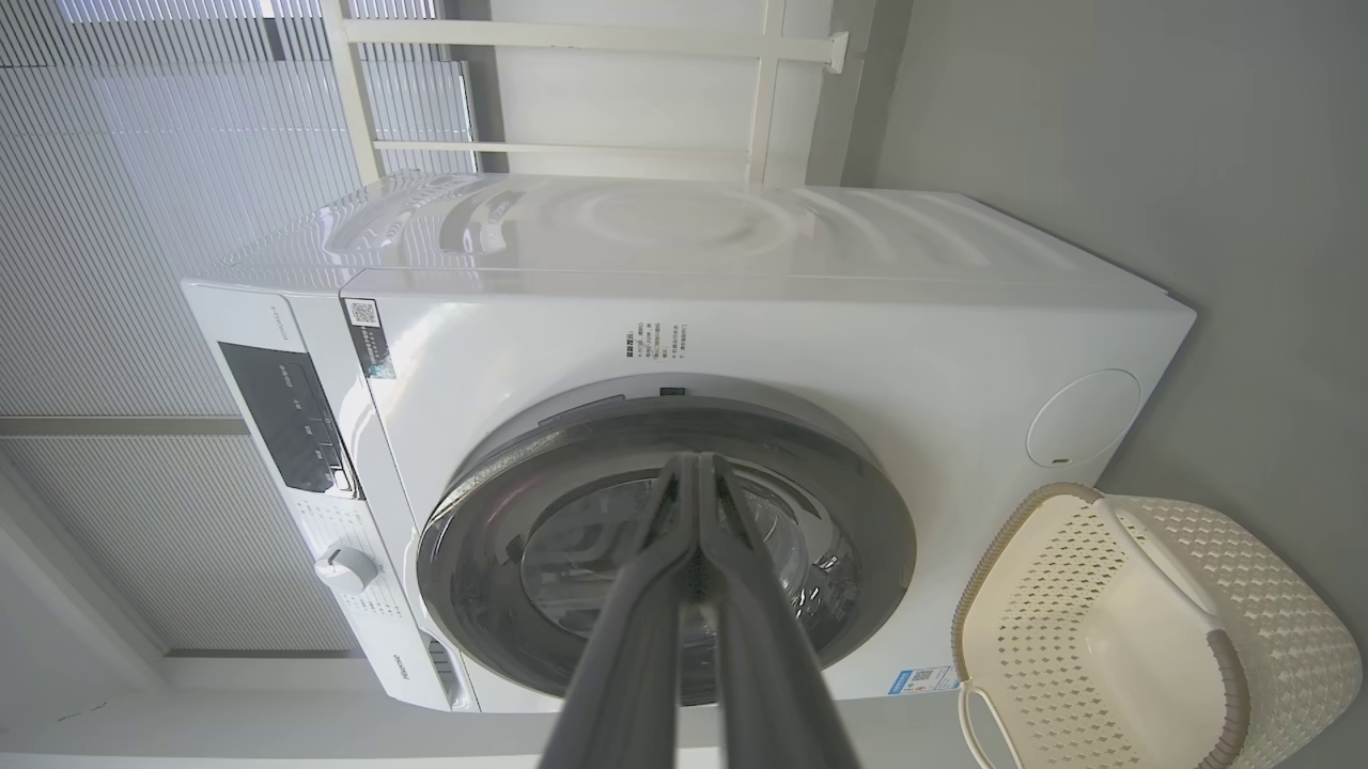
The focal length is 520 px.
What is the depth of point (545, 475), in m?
0.450
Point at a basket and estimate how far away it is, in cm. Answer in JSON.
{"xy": [1156, 653], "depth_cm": 47.7}
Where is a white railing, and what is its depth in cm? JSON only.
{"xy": [766, 46], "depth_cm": 107.4}
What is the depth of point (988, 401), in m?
0.461
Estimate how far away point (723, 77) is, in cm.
111.7
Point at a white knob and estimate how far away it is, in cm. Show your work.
Location: (344, 567)
Edges: (327, 551), (364, 588)
Size in the image = √((364 - 327)² + (588 - 551)²) = 52 px
Physical size ≈ 5.3 cm
Depth = focal length × physical size / size in the image = 520 × 5.3 / 52 = 53.0 cm
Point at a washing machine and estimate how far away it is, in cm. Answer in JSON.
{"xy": [496, 334], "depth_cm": 40.0}
